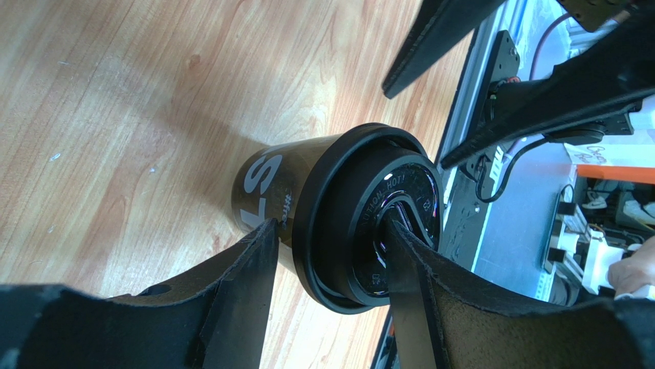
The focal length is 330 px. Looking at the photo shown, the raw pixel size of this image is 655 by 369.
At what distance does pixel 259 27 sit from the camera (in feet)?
0.682

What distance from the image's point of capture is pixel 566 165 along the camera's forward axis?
0.742 m

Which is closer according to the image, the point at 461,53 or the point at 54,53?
the point at 54,53

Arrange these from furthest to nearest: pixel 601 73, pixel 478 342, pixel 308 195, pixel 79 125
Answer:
pixel 79 125, pixel 308 195, pixel 601 73, pixel 478 342

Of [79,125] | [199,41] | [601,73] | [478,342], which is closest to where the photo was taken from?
[478,342]

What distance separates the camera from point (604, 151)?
2.192 feet

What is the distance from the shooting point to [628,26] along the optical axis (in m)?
0.084

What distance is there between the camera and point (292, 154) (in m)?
0.160

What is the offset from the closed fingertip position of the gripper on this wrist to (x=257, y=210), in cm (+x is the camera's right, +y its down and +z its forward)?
(-3.7, -0.7, 2.0)

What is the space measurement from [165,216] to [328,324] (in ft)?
0.549

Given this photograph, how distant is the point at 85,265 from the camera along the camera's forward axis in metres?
0.161

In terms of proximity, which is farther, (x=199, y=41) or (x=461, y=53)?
(x=461, y=53)

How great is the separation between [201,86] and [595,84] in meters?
0.180

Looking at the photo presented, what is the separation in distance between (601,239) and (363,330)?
0.907 meters

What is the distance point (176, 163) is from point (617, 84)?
191 mm

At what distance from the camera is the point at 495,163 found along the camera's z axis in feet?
1.502

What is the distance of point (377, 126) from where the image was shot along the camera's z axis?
0.144 metres

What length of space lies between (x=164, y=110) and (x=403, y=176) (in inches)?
5.13

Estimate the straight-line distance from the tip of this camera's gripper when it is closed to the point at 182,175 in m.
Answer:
0.096

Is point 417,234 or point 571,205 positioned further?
point 571,205

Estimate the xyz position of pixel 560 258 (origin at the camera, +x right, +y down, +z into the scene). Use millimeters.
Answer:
(491, 151, 708)

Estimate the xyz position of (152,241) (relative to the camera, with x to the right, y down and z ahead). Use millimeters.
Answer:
(-98, 29, 181)

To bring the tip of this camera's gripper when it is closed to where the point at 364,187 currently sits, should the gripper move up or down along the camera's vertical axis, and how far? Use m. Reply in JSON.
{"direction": "up", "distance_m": 0.019}

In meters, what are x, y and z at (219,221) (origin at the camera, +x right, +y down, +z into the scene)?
(-0.070, 0.021, 0.205)

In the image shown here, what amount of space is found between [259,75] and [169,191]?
9.1cm

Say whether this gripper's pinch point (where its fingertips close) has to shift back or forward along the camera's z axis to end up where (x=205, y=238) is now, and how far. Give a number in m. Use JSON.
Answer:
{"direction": "forward", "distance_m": 0.052}

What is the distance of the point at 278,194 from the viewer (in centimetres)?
15.3
